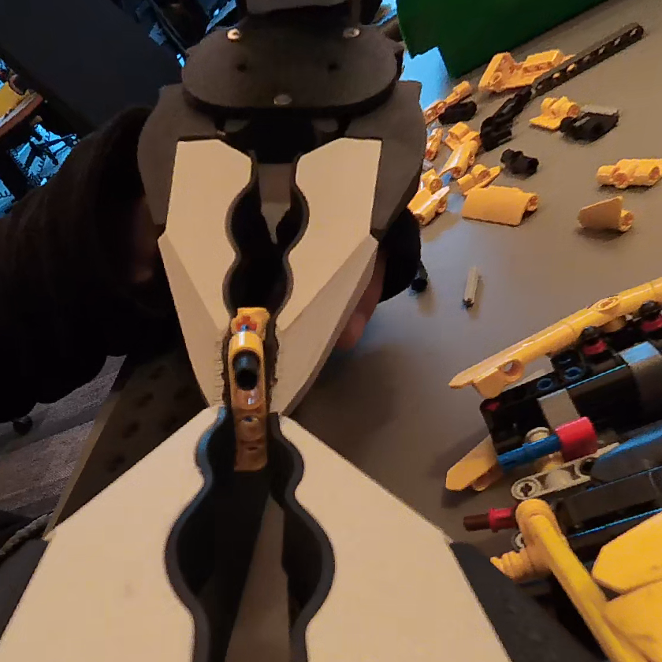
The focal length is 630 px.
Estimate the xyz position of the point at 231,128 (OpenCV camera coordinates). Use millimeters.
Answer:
(-34, -61, 224)

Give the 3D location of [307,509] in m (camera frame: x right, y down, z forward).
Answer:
(-0.004, 0.029, 0.098)

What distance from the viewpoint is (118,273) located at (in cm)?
33.0

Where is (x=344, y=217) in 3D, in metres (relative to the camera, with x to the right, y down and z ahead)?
(0.002, -0.029, 0.197)

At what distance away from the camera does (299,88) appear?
0.231 m

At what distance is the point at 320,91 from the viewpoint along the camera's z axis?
23.0 centimetres

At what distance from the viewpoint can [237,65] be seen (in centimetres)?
24.1

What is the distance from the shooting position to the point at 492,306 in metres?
0.286

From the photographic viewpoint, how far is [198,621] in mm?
74

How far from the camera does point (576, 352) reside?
0.674 feet

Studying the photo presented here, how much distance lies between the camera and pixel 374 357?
297 mm

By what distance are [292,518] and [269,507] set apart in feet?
0.519

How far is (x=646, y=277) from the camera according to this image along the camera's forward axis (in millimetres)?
256
